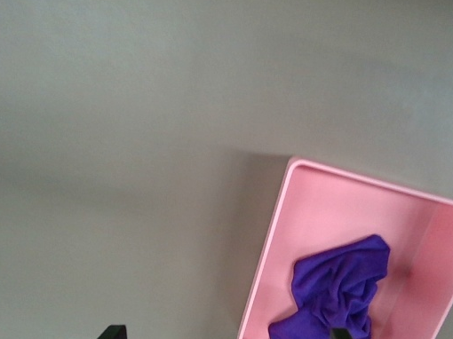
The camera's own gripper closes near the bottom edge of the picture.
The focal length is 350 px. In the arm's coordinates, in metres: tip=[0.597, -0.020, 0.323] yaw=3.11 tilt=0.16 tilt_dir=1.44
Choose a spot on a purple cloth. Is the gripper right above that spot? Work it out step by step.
Purple cloth: at (335, 287)
Where the gripper would land: (248, 188)
Gap right in the image ≈ 0.120 m
Gap up in the image ≈ -0.139 m
Image right, in the arm's axes = (cos(yaw), sin(yaw)) = (cos(3.11), sin(3.11)) = (-1.000, 0.032)
Image up, in the arm's axes = (-sin(yaw), cos(yaw)) = (-0.032, -1.000)
Move = gap right × image right + gap up × image up = 0.120 × (-1.000, 0.032) + (-0.139) × (-0.032, -1.000) = (-0.116, 0.143) m
Target = tip + move = (0.597, -0.020) + (-0.116, 0.143) = (0.481, 0.123) m
Distance to move = √((-0.116)² + 0.143²) = 0.184 m
Lined up (within 0.02 m)? 0.184 ≥ 0.02, so no
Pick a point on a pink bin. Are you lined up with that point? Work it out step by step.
Pink bin: at (329, 208)
Where the gripper would land: (248, 188)
Gap right in the image ≈ 0.113 m
Gap up in the image ≈ -0.030 m
Image right, in the arm's axes = (cos(yaw), sin(yaw)) = (cos(3.11), sin(3.11)) = (-1.000, 0.032)
Image up, in the arm's axes = (-sin(yaw), cos(yaw)) = (-0.032, -1.000)
Move = gap right × image right + gap up × image up = 0.113 × (-1.000, 0.032) + (-0.030) × (-0.032, -1.000) = (-0.112, 0.034) m
Target = tip + move = (0.597, -0.020) + (-0.112, 0.034) = (0.485, 0.014) m
Distance to move = √((-0.112)² + 0.034²) = 0.117 m
Lined up (within 0.02 m)? 0.117 ≥ 0.02, so no
